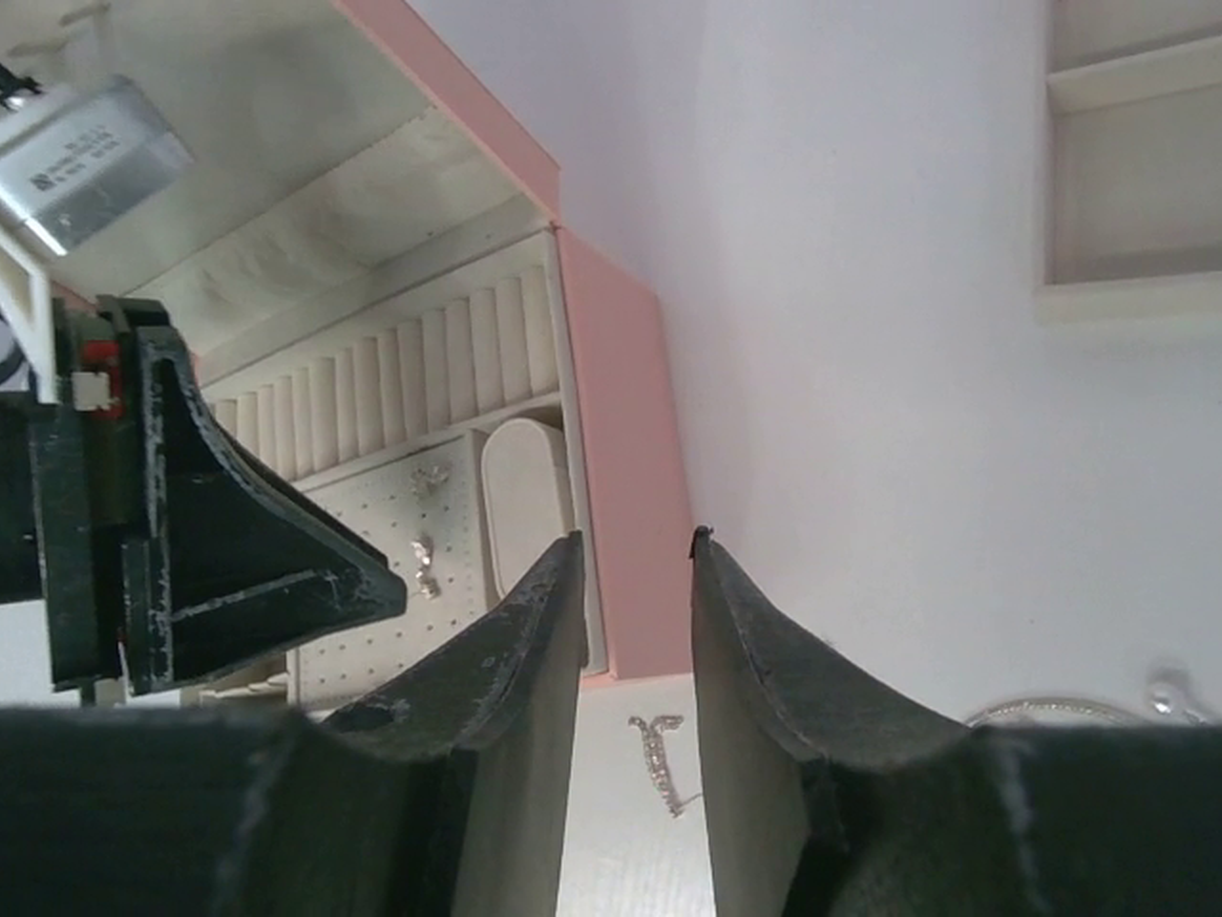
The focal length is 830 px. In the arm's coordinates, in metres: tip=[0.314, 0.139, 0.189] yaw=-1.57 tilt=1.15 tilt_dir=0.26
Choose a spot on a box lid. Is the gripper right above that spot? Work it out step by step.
Box lid: at (359, 148)
Where the gripper would land: (887, 584)
Offset right in the image ≈ -0.153 m
Offset up in the image ≈ 0.158 m
Image right, in the arm's axes = (cos(yaw), sin(yaw)) = (cos(-1.57), sin(-1.57)) = (0.001, -1.000)
Image up, in the arm's axes = (-sin(yaw), cos(yaw)) = (1.000, 0.001)
Move = offset right * image right + offset up * image up = -0.153 * (0.001, -1.000) + 0.158 * (1.000, 0.001) = (0.158, 0.153) m
New position = tip + move = (0.314, 0.139) + (0.158, 0.153) = (0.472, 0.292) m
Length of the move = sqrt(0.158^2 + 0.153^2) = 0.220 m
Lined up (within 0.02 m)? 0.220 >= 0.02, so no
